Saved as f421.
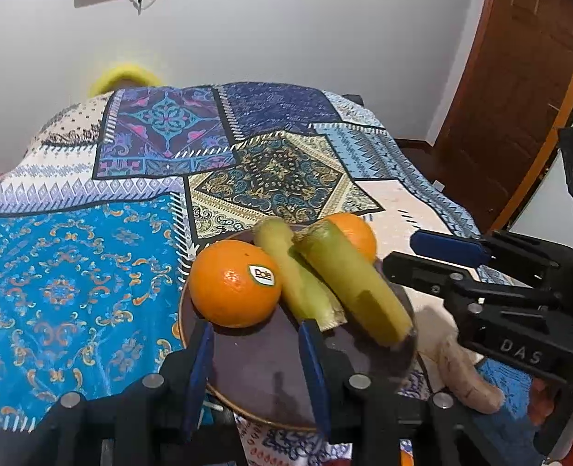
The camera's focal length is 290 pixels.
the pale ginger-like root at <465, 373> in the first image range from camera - 7.7 inches.
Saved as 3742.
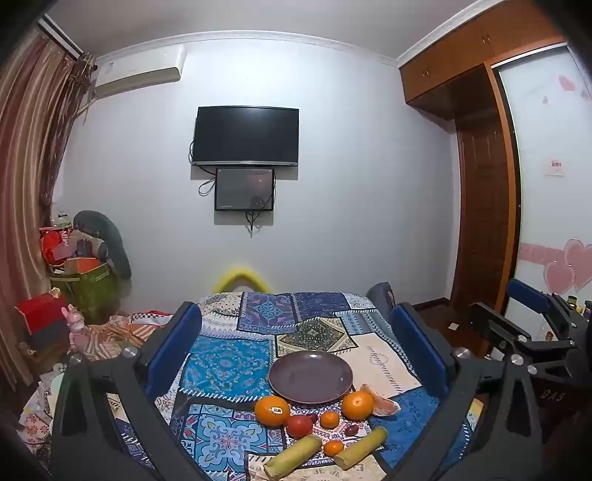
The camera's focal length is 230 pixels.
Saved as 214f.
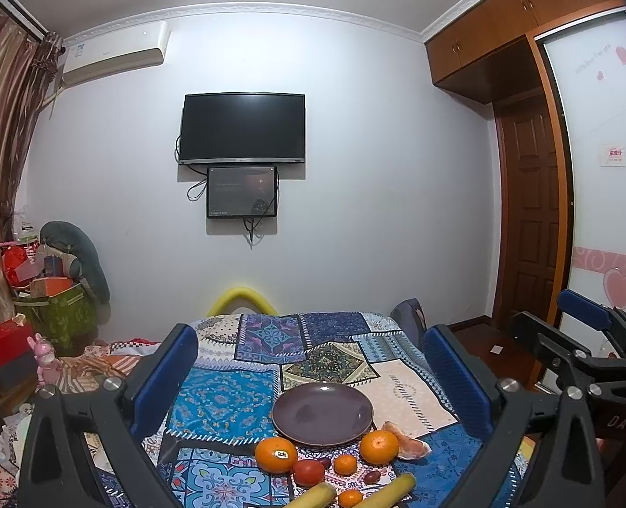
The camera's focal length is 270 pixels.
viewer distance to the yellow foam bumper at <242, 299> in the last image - 61.2 inches.
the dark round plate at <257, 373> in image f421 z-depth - 7.2 inches.
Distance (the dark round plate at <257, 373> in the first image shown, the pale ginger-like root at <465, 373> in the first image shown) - 7.4 inches.
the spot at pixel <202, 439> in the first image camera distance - 5.6 inches.
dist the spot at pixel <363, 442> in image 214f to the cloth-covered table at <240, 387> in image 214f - 12.5 inches.
